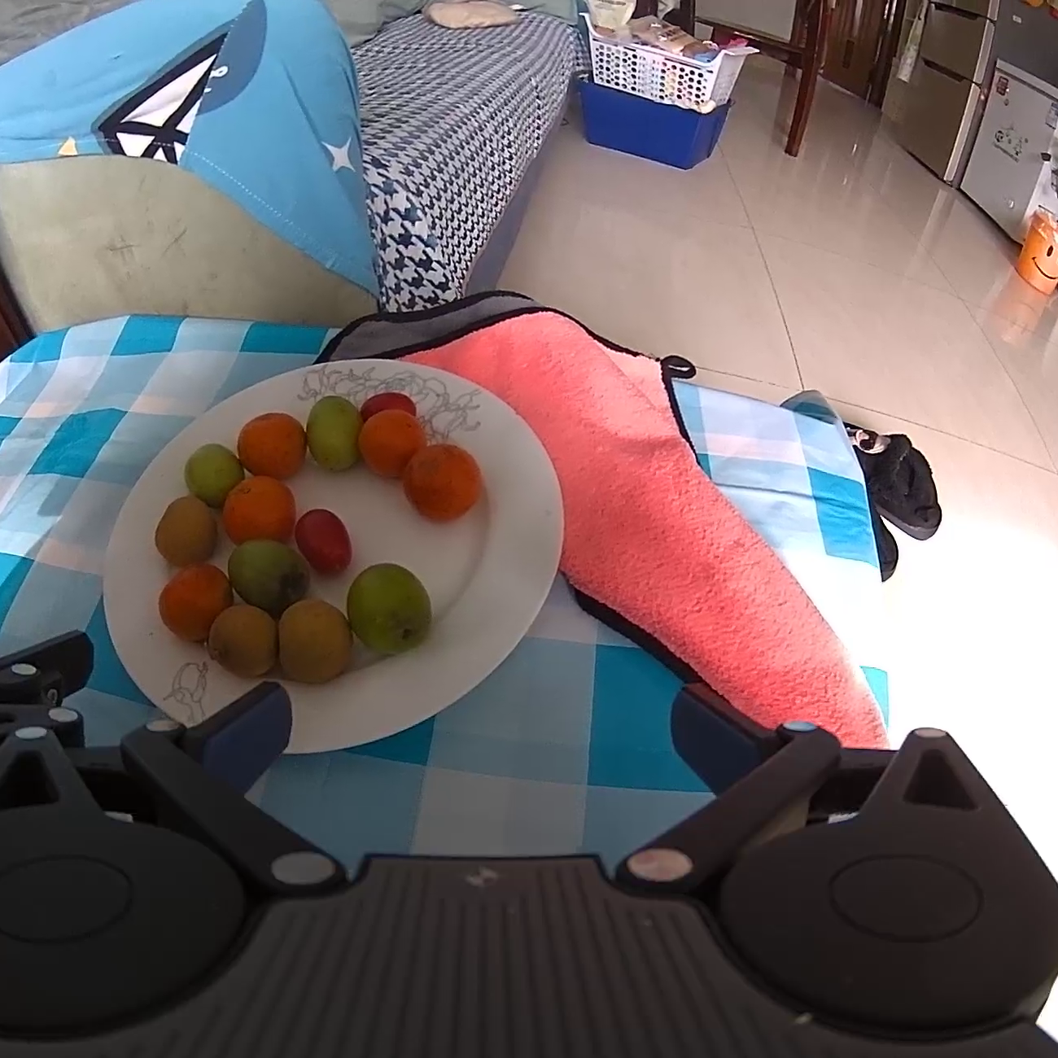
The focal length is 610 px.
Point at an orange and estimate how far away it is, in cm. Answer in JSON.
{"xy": [440, 479], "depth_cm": 24.1}
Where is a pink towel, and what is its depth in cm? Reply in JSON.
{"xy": [657, 545], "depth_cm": 22.5}
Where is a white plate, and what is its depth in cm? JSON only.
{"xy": [486, 567], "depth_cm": 23.6}
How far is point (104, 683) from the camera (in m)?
0.219
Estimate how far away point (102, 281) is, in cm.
35.4
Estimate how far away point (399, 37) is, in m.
0.905
